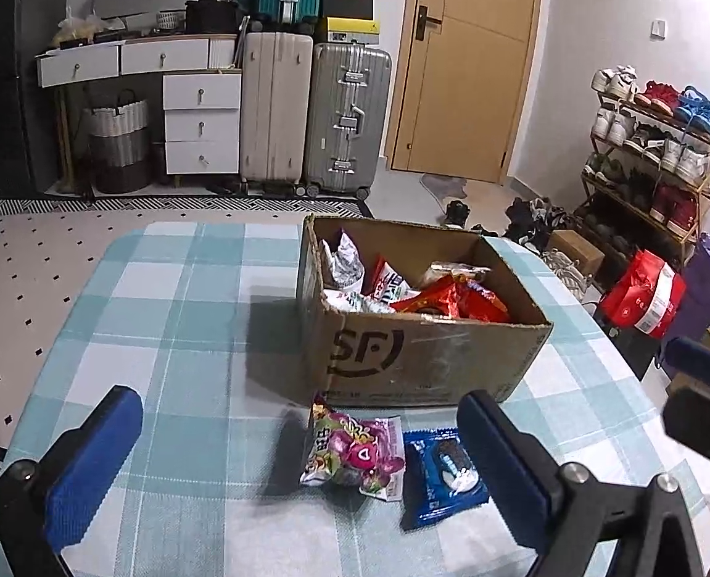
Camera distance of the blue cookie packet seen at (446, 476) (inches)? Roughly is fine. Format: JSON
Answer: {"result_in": 12}
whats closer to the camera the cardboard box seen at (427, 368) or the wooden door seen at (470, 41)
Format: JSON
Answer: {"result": "cardboard box"}
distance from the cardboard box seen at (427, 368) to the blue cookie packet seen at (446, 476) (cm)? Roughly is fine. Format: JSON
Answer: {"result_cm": 11}
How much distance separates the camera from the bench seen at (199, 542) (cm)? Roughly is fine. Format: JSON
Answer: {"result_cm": 24}
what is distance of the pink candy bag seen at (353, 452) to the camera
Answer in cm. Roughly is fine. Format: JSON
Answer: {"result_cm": 28}
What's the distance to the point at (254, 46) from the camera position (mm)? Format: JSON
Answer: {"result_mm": 1536}
